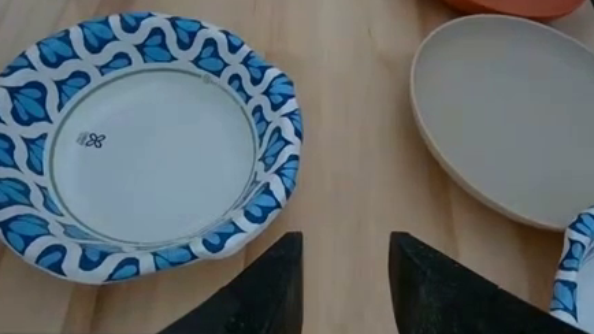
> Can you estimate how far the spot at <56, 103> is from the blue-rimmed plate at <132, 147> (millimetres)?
53 mm
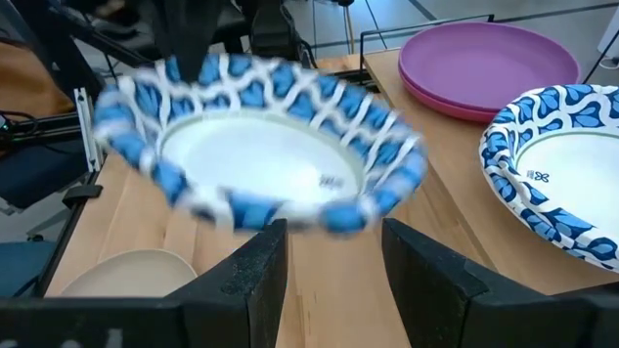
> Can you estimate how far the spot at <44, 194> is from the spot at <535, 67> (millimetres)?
1352 mm
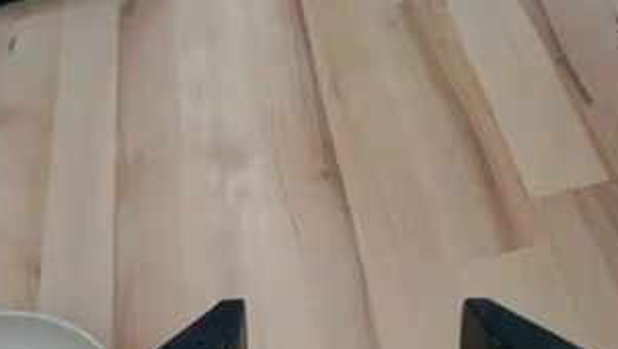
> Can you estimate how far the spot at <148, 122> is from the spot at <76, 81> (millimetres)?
82 mm
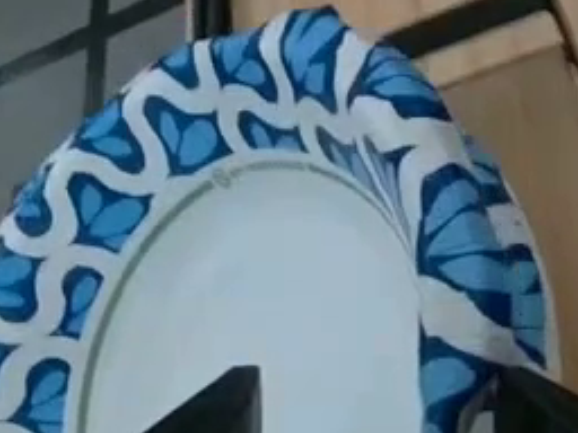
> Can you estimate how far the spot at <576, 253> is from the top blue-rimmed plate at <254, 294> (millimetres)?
90 mm
